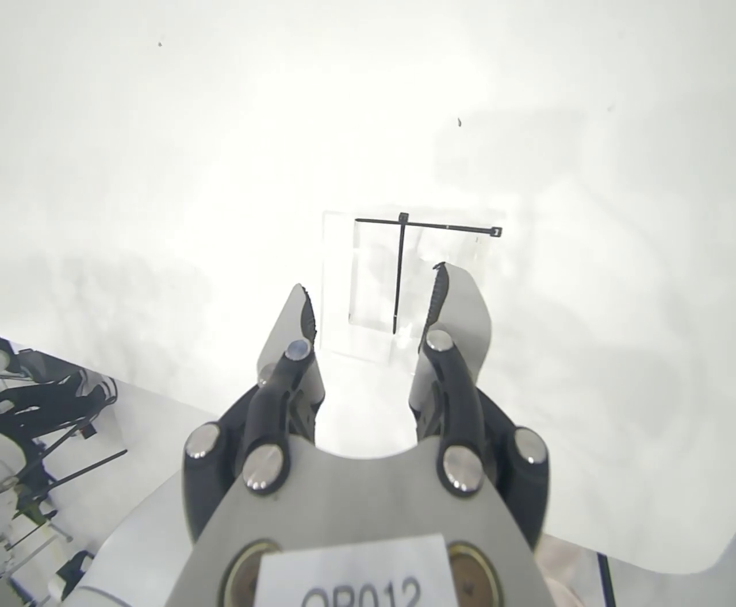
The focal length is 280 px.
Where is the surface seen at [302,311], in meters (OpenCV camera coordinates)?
(-0.026, 0.008, 0.100)

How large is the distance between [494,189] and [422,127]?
5.8 cm

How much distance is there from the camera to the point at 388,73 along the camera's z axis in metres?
0.16

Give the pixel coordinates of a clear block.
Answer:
[339, 276]

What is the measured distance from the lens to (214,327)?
0.27 m

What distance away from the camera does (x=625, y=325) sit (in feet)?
0.50

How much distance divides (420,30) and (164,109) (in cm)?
21.3

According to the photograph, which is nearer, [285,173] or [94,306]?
[285,173]

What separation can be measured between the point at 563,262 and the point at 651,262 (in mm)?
40

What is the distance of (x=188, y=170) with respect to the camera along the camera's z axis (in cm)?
22.5

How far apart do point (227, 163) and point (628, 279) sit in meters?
0.29

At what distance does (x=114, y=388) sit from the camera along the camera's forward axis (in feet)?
5.81

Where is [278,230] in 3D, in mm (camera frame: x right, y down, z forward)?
(-76, -48, 211)

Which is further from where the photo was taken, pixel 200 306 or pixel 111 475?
pixel 111 475

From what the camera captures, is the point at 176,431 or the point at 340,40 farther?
the point at 176,431

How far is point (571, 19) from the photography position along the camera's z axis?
0.411 ft

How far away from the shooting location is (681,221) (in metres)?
0.13

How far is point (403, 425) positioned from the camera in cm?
22.0
